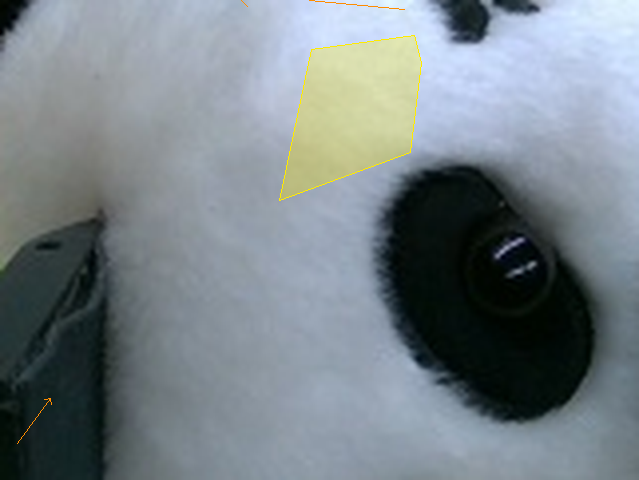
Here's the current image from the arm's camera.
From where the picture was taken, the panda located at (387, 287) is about 103 mm away.
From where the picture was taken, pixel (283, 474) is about 100 mm away.
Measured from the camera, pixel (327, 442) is 100 mm away.
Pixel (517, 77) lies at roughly 106 mm from the camera.
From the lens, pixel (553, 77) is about 107 mm away.
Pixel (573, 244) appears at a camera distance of 93 mm.
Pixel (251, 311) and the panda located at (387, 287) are 16 mm apart.
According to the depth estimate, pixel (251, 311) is 103 mm from the camera.
